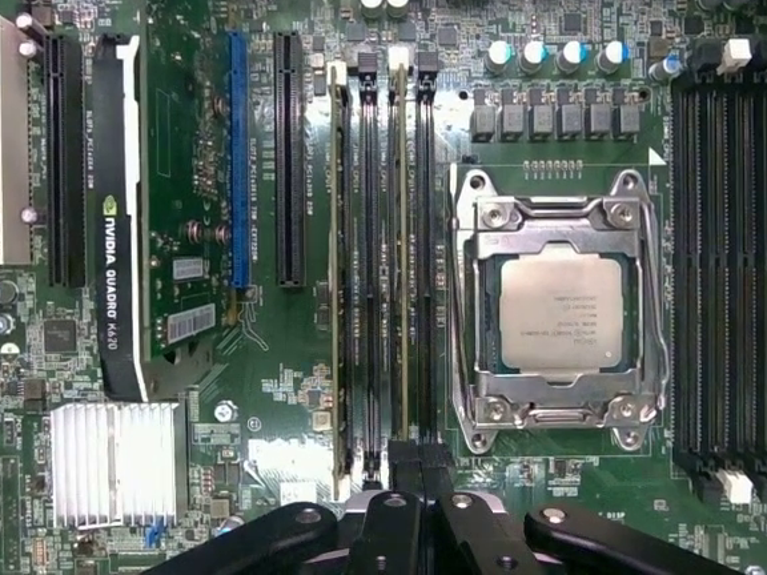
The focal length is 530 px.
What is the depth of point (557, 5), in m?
0.192
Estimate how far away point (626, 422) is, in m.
0.188
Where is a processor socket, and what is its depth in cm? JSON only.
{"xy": [558, 316], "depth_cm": 18.6}
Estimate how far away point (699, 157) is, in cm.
19.1
